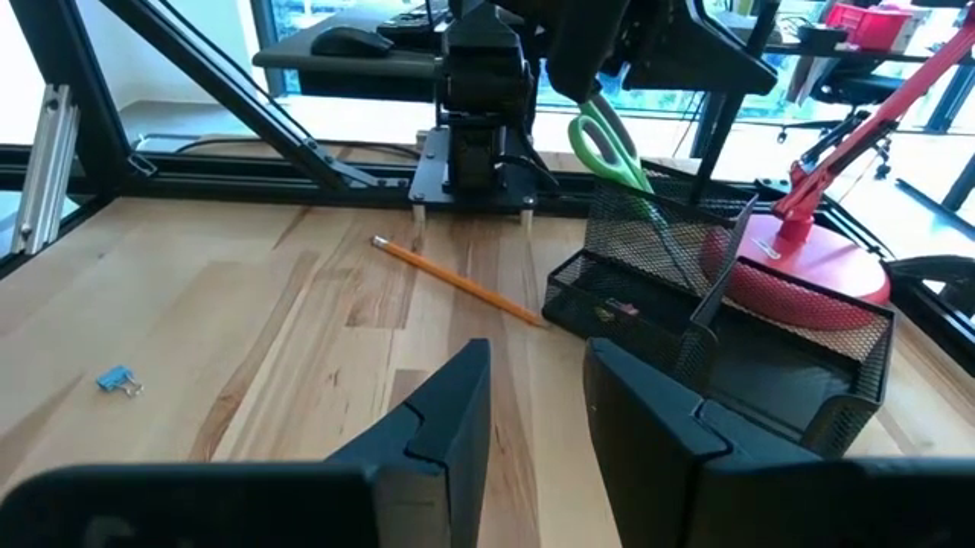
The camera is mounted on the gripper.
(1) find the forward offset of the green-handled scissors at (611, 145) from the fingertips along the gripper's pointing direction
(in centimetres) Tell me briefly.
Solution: Estimated 26.5cm.
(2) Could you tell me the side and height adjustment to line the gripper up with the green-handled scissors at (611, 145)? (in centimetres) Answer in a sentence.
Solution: 6.9cm to the right and 1.9cm up should do it.
